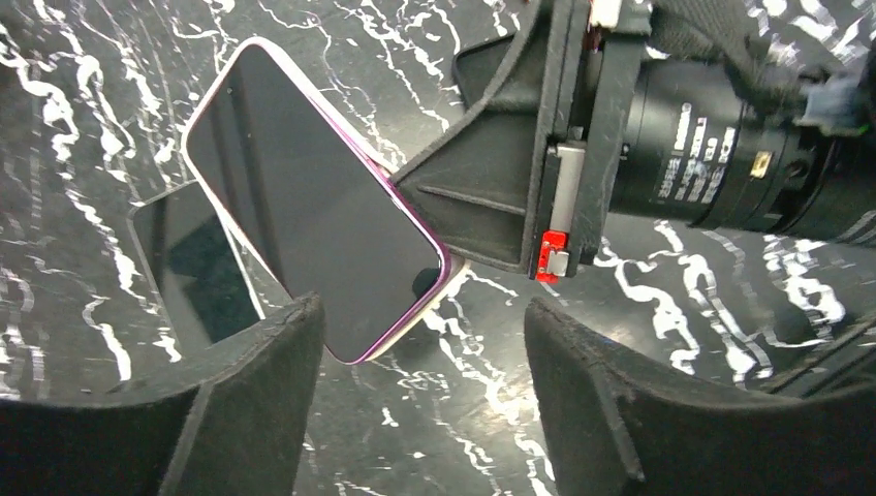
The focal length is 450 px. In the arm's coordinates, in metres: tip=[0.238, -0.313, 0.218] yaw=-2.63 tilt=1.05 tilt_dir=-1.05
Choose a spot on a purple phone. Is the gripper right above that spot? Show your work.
Purple phone: pixel (317, 214)
Going straight down, the gripper lands at: (425, 309)
Error right in the image ≈ -0.047 m
Error up in the image ≈ 0.041 m
Image right, in the arm's axes = (cos(yaw), sin(yaw)) = (cos(-2.63), sin(-2.63)) = (-0.872, -0.490)
Image up, in the arm's axes = (-sin(yaw), cos(yaw)) = (0.490, -0.872)
Move = error right × image right + error up × image up = -0.047 × (-0.872, -0.490) + 0.041 × (0.490, -0.872) = (0.061, -0.013) m
Goal = tip + move = (0.238, -0.313) + (0.061, -0.013) = (0.299, -0.326) m
Length of the move = √(0.061² + (-0.013)²) = 0.062 m
Lined up (within 0.02 m)? 0.062 ≥ 0.02, so no
